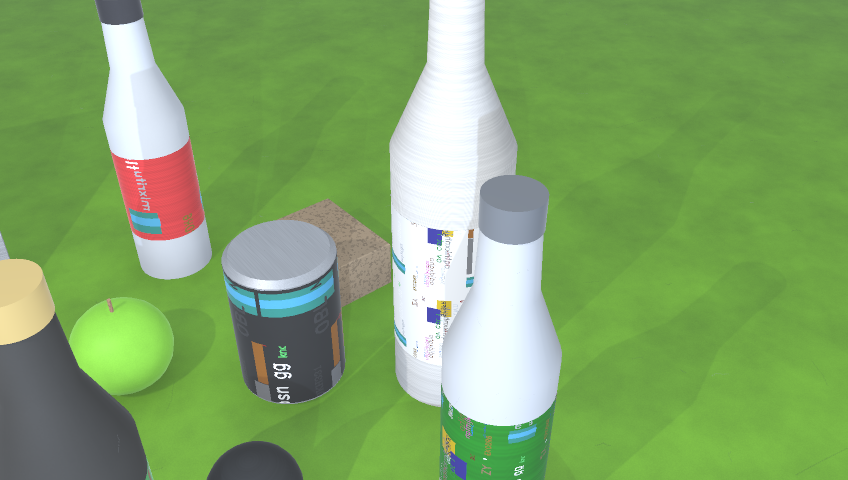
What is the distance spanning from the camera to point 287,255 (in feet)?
1.66

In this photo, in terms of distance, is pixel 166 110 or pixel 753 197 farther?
pixel 753 197

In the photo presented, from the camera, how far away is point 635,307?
63.4 cm

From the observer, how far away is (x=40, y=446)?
1.035 feet

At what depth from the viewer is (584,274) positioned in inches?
26.32

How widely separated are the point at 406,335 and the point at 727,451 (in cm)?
22.3

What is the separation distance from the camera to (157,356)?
1.759 ft

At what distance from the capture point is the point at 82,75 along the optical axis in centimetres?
99.1

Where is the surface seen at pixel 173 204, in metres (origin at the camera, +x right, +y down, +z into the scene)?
(-0.198, -0.028, 0.624)

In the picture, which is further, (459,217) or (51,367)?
(459,217)

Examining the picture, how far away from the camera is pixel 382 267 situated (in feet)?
2.11

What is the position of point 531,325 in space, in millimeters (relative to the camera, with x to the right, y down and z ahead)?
(50, 40, 367)

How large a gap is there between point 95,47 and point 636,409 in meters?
0.87

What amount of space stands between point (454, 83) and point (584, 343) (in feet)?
0.85

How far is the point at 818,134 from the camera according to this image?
34.22 inches

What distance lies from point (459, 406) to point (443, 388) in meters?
0.02

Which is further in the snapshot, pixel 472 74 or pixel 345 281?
pixel 345 281

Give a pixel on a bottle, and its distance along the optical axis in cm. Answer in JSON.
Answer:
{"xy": [151, 150], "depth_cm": 59.2}
